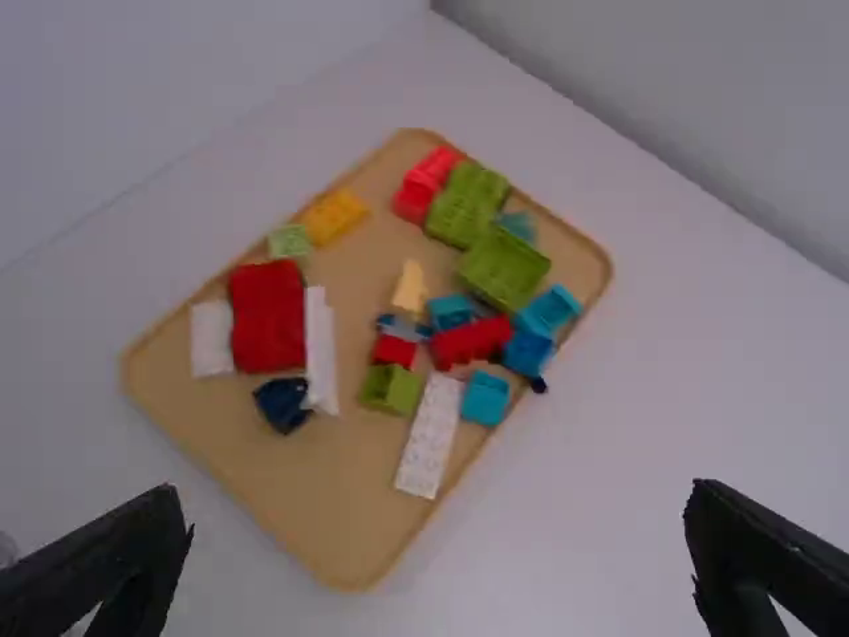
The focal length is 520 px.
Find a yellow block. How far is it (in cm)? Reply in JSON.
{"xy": [340, 211], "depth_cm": 47.7}
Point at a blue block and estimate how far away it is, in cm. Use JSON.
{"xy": [487, 392], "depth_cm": 40.4}
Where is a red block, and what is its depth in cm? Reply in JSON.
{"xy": [390, 351], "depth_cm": 40.9}
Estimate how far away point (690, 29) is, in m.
0.502
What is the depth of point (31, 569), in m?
0.063
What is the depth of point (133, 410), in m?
0.395
